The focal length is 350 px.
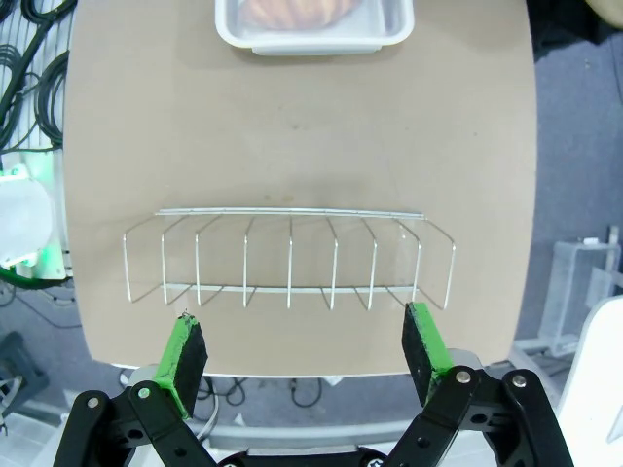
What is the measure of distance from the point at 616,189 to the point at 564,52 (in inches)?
28.68

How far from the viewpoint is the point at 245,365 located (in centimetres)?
41.4

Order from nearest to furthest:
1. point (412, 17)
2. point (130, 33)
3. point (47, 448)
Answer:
point (412, 17) → point (130, 33) → point (47, 448)

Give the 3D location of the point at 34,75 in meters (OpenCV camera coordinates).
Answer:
(-0.513, -0.300, 0.445)

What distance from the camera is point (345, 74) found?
0.364 meters

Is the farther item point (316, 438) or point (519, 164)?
point (316, 438)

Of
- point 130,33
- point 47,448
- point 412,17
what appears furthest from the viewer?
point 47,448

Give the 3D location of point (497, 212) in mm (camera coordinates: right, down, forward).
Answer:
(223, -33, 393)

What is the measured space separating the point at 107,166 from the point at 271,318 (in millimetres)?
271

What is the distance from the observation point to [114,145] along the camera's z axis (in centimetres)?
36.6

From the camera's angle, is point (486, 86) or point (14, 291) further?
point (14, 291)

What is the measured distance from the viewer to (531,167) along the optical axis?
0.386 metres

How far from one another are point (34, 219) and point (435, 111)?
2.100 ft

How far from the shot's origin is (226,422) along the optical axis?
148.5cm

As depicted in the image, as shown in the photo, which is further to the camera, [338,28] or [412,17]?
[338,28]

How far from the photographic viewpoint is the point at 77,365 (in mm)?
1405

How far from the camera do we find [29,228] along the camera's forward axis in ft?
1.526

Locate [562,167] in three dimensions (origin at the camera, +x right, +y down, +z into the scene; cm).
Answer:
(111.0, -32.2, 129.7)

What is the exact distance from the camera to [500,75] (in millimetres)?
366

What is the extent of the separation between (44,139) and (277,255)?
47.3 cm

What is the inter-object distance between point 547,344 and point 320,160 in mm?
1666

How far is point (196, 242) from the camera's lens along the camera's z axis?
383 mm

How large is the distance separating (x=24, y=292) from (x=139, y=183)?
162.4 cm
